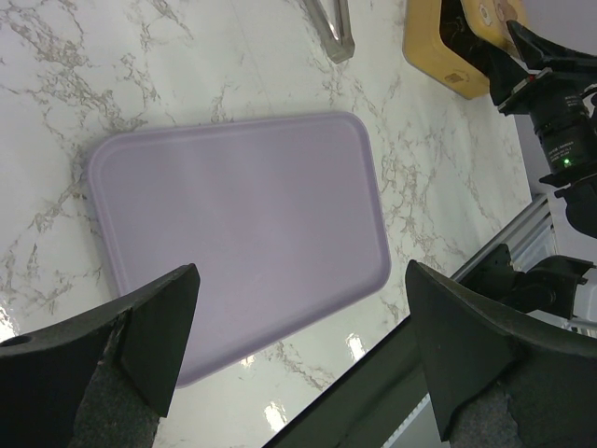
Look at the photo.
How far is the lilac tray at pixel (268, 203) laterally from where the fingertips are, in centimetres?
Left by 3.5 centimetres
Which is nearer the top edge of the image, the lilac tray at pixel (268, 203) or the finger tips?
The lilac tray at pixel (268, 203)
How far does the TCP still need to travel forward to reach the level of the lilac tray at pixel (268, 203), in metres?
0.177 metres
